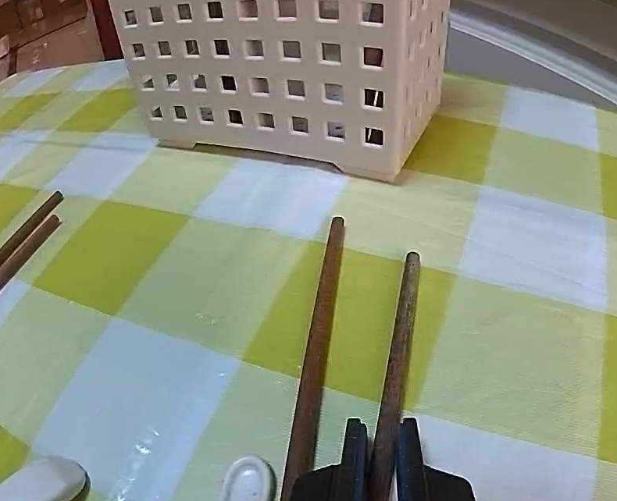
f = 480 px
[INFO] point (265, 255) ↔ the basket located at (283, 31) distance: 88 mm
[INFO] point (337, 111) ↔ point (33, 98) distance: 327 mm
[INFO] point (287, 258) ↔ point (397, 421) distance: 76 mm
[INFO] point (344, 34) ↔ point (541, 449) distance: 154 mm
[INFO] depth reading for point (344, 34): 166 mm
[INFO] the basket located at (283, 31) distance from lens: 175 mm
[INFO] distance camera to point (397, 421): 127 mm
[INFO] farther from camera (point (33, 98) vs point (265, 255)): point (33, 98)
